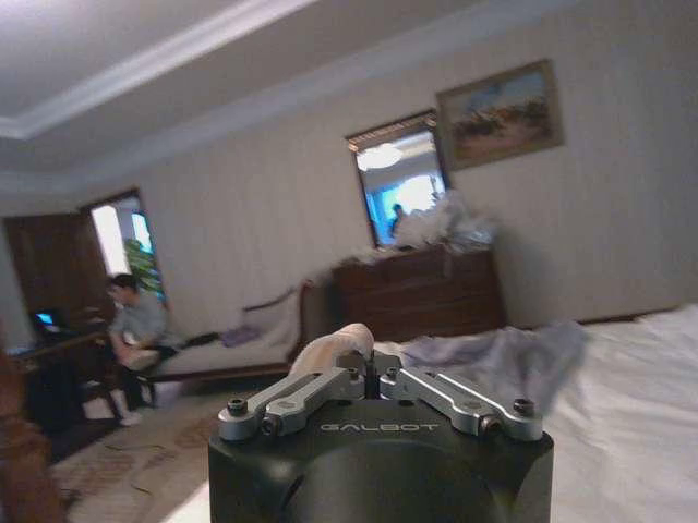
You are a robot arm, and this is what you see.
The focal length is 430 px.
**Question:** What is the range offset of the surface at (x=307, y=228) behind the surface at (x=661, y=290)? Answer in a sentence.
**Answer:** It's 0.89 m deeper.

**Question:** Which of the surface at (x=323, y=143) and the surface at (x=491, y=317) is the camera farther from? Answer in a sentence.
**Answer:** I think the surface at (x=323, y=143).

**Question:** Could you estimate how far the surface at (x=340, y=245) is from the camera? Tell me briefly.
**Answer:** 3.74 m from the camera.

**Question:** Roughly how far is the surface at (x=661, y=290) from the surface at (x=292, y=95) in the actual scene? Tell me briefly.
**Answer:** ~3.22 m

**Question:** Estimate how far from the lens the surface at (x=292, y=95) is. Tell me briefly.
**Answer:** Close to 3.71 m.

